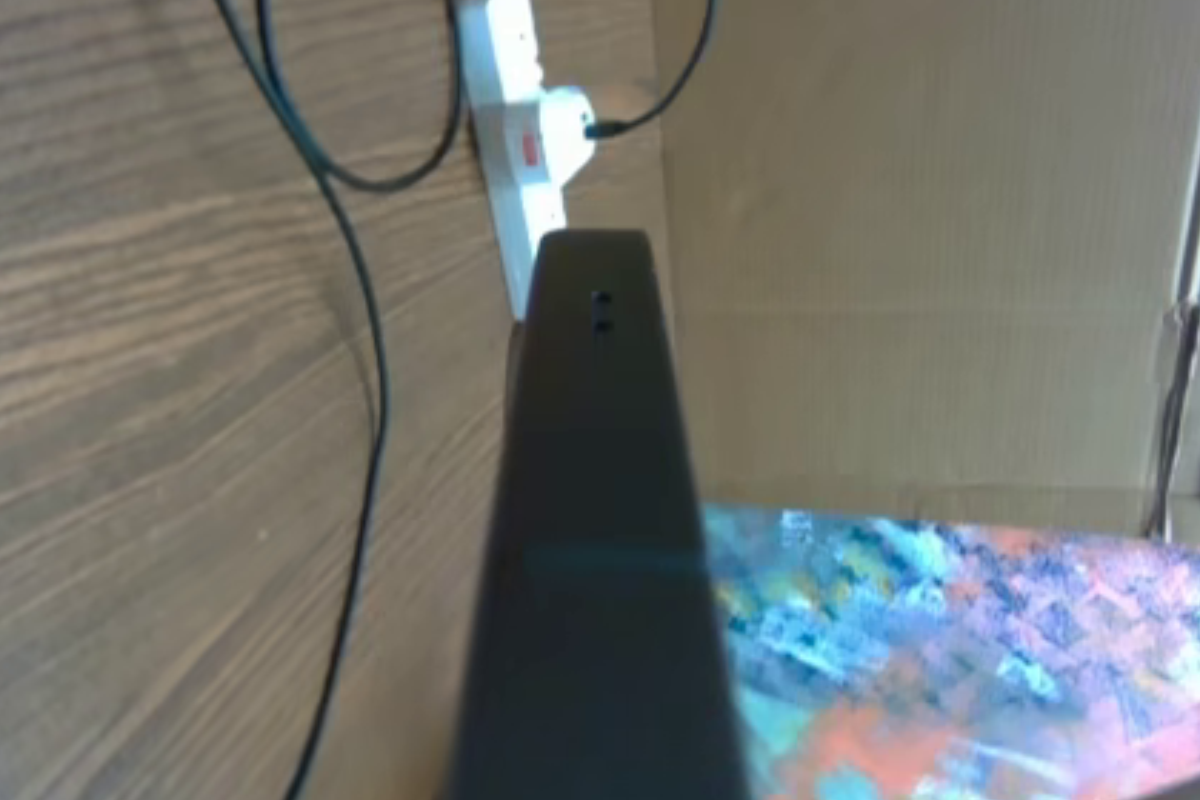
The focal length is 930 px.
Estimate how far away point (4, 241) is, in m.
0.29
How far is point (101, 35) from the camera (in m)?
0.32
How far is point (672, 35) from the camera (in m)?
0.83
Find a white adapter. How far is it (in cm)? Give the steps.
Pixel: (532, 118)
Edge pixels: (480, 159), (586, 137)
Size in pixels = sqrt((586 - 480)**2 + (159 - 137)**2) = 108 px
Actual size ~ 6.4 cm
Distance from the camera = focal length * actual size / size in pixels = 930 * 6.4 / 108 = 55.1 cm
